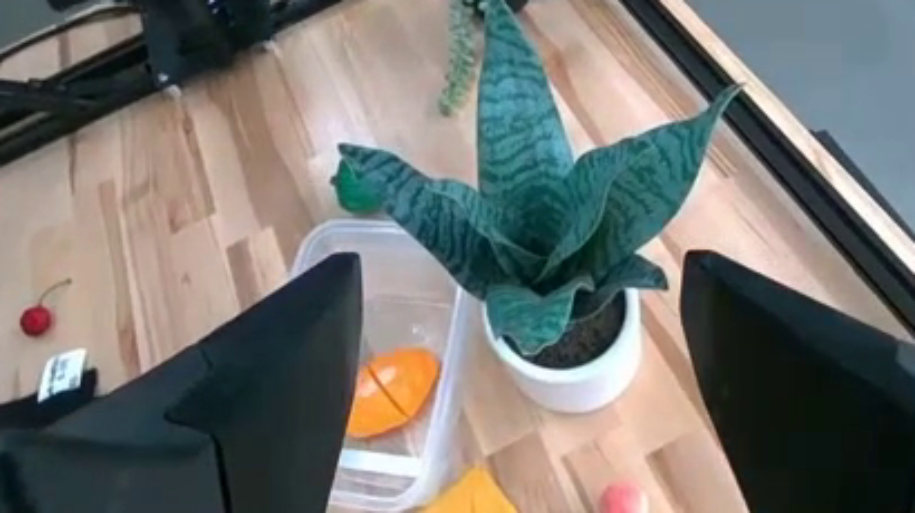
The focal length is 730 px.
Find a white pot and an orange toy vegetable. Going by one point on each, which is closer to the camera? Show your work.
White pot: pixel (579, 389), depth ≈ 43.1 cm
Orange toy vegetable: pixel (396, 375), depth ≈ 48.3 cm
Depths: 43.1 < 48.3
Closer to the camera: white pot
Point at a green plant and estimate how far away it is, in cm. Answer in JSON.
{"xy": [541, 215], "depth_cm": 39.8}
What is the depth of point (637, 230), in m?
0.362
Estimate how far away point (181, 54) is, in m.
0.718
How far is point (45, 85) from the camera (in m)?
0.698
